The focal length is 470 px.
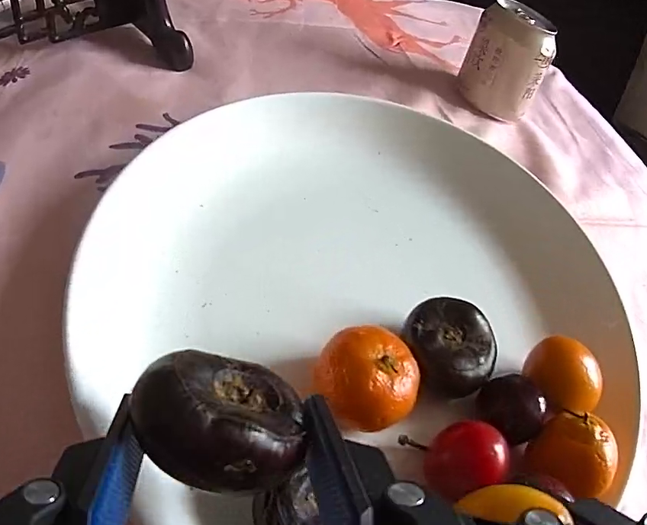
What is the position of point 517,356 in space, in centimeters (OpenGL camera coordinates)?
(9.6, -4.3, -21.2)

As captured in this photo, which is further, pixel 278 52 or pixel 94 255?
pixel 278 52

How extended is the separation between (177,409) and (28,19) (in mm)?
324

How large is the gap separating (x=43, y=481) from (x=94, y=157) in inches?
7.86

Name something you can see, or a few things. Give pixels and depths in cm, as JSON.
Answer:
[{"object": "white plate", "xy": [298, 199], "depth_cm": 23.3}, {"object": "dark fruit", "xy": [222, 421], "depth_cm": 9.2}]

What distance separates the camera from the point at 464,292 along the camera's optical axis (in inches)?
8.90

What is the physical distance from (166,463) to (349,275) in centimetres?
13.8

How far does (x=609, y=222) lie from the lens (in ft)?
0.971

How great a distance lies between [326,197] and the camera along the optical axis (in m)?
0.240

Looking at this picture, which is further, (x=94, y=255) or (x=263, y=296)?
(x=263, y=296)

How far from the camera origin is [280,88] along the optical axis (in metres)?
0.309

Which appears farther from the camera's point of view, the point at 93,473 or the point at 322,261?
the point at 322,261

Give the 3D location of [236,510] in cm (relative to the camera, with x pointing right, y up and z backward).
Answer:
(-2.5, -8.1, -13.5)

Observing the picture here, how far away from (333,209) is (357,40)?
0.229 m

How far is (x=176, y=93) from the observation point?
284 millimetres

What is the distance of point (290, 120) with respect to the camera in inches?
9.40

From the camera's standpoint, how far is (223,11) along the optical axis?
14.77 inches

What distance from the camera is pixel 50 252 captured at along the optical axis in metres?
0.183
